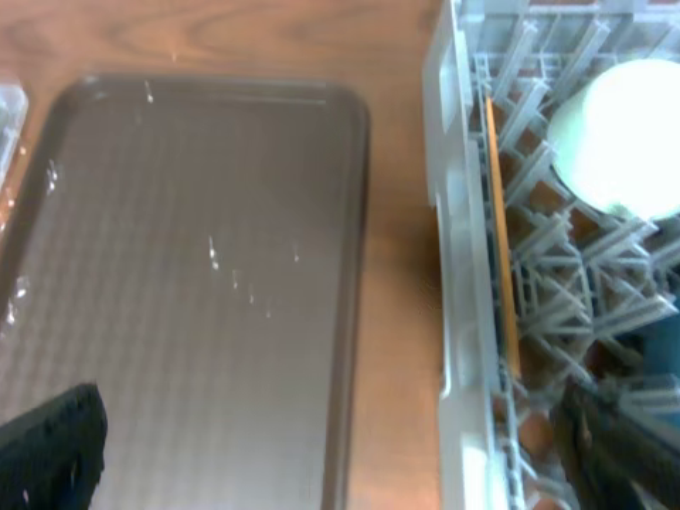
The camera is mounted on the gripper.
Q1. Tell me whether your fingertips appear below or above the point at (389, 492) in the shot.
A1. above

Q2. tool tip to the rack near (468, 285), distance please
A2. ~207 millimetres

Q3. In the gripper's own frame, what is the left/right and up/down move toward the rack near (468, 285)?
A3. right: 88 millimetres, down: 64 millimetres

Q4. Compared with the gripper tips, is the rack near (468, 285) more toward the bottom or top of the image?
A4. top

